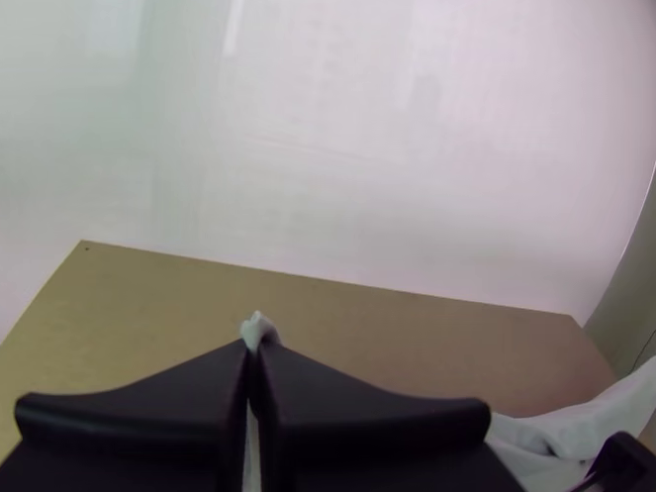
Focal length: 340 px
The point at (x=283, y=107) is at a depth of 0.465 m.
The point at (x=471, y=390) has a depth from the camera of 0.445 m.
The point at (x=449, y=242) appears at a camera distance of 0.631 m.
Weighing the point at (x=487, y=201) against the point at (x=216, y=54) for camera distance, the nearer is the point at (x=216, y=54).
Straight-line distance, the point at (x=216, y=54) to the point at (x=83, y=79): 0.205 m.
